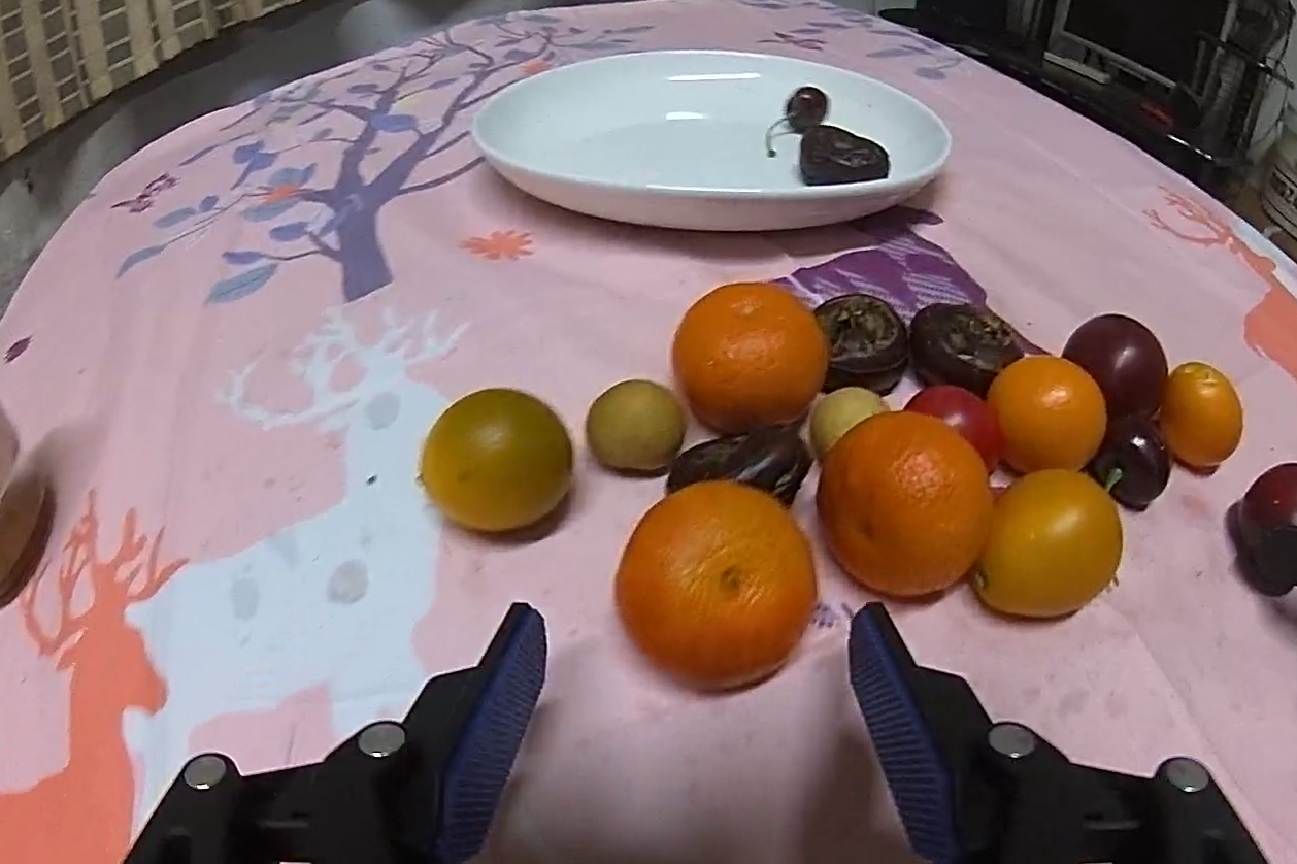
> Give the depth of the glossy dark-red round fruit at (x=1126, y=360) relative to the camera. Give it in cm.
17.2 cm, roughly.
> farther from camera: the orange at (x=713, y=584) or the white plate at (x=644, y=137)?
My answer is the white plate.
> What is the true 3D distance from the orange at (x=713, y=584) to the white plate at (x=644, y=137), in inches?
roughly 11.7 in
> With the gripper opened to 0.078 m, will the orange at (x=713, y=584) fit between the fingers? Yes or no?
yes
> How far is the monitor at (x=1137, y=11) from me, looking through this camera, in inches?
Approximately 35.3 in.
